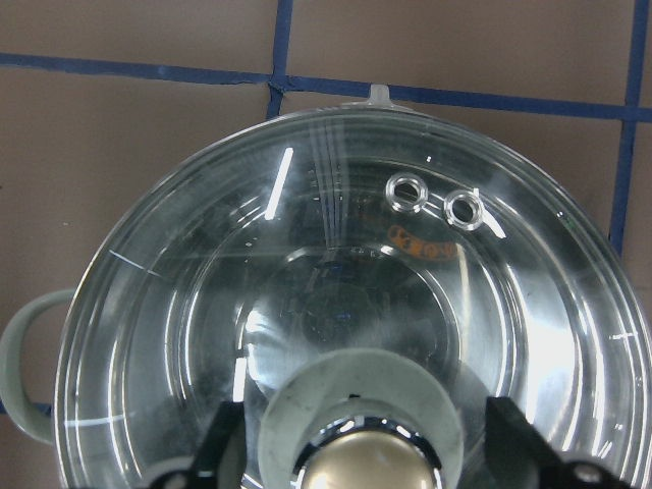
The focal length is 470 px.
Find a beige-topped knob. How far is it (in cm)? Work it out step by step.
Position in the image: (363, 458)
Edges: (311, 459), (425, 459)
Apparent size = 425 - 311 = 114 px
Real size ~ 3.2 cm
Depth = focal length * real size / apparent size = 470 * 3.2 / 114 = 13.2 cm
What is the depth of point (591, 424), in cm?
20.3
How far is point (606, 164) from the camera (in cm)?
32.1
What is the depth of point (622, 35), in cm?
31.8
